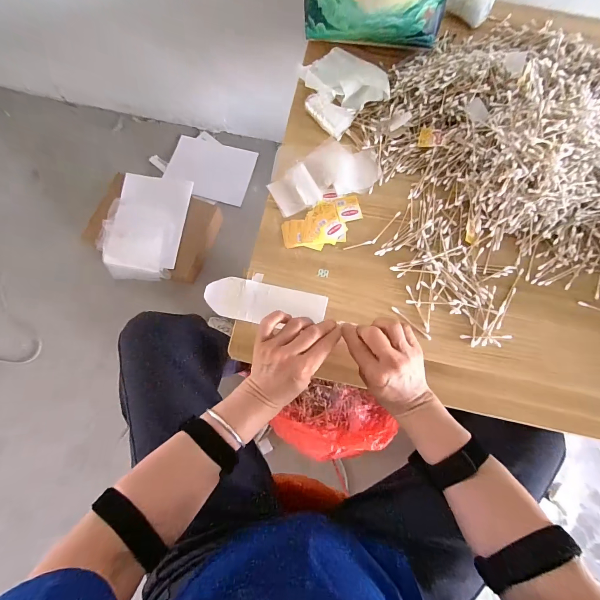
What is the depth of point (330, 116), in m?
0.55
